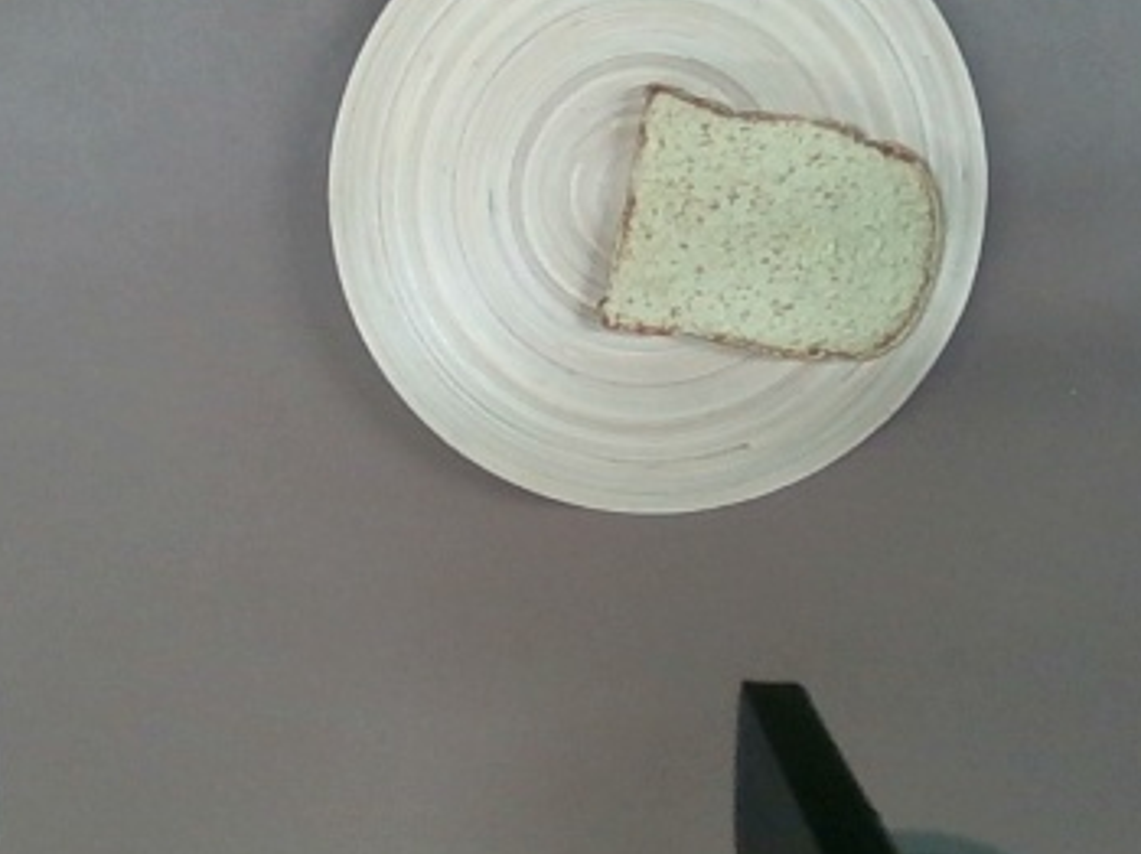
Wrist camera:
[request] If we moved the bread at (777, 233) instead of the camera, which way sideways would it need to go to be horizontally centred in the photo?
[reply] left
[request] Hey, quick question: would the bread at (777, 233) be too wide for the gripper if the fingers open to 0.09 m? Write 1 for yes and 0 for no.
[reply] 1
